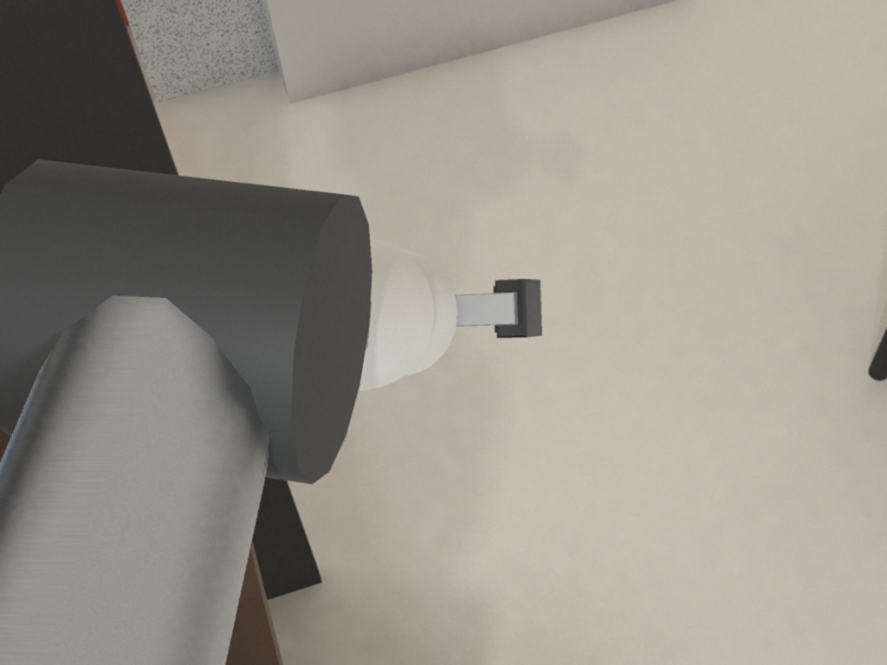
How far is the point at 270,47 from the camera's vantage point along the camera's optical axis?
208.6cm

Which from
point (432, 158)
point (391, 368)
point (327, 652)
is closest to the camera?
point (391, 368)

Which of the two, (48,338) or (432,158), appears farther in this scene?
(432,158)

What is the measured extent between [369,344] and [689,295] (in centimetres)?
142.3

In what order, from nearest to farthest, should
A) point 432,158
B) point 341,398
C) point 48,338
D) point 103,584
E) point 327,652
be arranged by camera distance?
point 103,584, point 48,338, point 341,398, point 327,652, point 432,158

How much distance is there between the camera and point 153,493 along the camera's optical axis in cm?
29.3

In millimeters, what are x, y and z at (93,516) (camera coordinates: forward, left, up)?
(282, 82, -43)

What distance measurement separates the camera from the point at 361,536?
1.620 metres

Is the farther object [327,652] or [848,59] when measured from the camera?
[848,59]

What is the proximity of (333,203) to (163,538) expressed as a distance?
11.7cm

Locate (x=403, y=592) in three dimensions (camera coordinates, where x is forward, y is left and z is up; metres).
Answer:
(1.572, 0.053, -0.340)

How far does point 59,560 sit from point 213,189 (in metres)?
0.131

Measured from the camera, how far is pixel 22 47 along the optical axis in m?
0.793

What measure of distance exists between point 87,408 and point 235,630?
1.259 feet

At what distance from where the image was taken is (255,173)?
78.81 inches

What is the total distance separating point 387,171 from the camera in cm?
198.7

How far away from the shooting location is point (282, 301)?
0.333 m

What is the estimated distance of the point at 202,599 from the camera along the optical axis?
11.29 inches

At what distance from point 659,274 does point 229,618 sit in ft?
5.230

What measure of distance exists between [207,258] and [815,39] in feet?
6.456

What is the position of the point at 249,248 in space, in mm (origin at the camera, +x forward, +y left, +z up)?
(341, 55, 24)

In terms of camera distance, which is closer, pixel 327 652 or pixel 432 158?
pixel 327 652

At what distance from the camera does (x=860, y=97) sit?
2.021 metres
